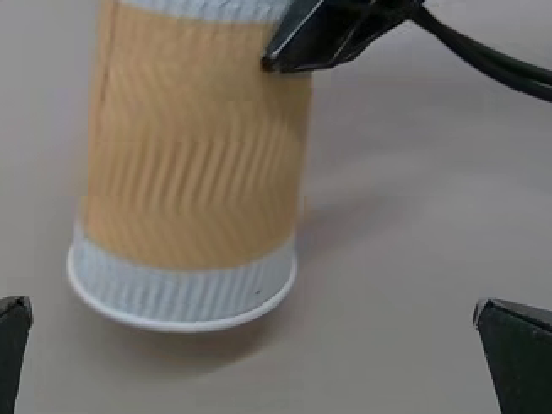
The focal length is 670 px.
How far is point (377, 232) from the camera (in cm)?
25.0
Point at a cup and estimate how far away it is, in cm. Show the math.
Location: (183, 244)
Edge pixels: (90, 134), (304, 152)
Apparent span = sqrt((304 - 90)^2 + (152 - 134)^2) = 215 px
True span ≈ 5.6 cm
Distance from the camera = focal length * true span / apparent span = 670 * 5.6 / 215 = 17.5 cm
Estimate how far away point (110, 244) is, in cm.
18.2
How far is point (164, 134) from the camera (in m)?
0.163
